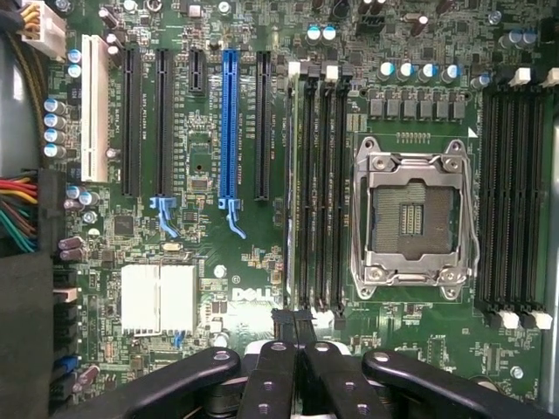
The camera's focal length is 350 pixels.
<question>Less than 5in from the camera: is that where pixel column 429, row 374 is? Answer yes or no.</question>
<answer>yes</answer>
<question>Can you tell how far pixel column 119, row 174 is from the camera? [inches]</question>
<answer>approximately 8.5in</answer>
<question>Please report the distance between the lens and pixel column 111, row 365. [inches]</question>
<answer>approximately 8.7in</answer>
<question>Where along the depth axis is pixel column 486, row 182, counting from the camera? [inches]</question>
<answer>approximately 8.5in</answer>
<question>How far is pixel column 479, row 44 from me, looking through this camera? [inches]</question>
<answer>approximately 8.5in</answer>
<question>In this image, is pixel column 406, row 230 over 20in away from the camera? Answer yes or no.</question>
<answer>no</answer>
